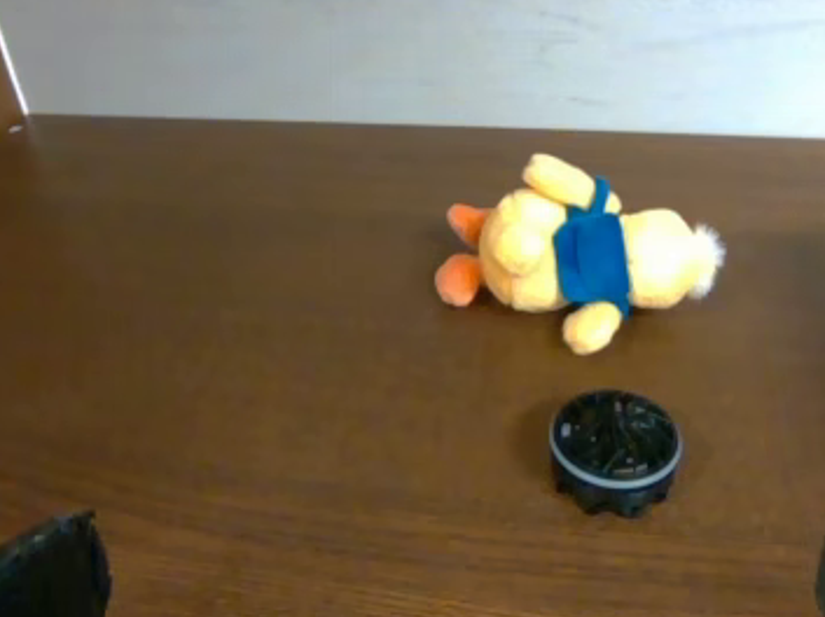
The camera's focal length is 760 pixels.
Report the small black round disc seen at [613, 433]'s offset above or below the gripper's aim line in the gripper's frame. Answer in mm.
down 117 millimeters

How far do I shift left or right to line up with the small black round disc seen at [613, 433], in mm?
right 59 millimeters

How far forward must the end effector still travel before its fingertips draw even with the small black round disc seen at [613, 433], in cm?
17.8 centimeters

